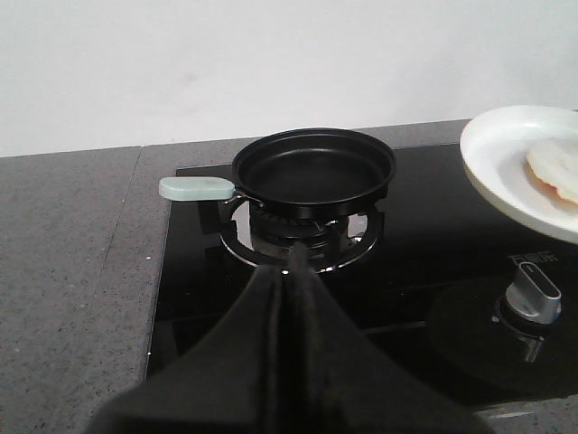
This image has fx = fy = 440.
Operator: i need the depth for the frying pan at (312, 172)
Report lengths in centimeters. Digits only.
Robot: 49.5
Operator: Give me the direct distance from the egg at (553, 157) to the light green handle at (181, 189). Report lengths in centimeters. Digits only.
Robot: 31.7
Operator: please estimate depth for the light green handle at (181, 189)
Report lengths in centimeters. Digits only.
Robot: 35.6
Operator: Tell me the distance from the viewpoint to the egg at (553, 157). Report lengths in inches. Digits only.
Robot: 15.2
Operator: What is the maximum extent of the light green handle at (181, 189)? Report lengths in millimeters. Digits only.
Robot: 63
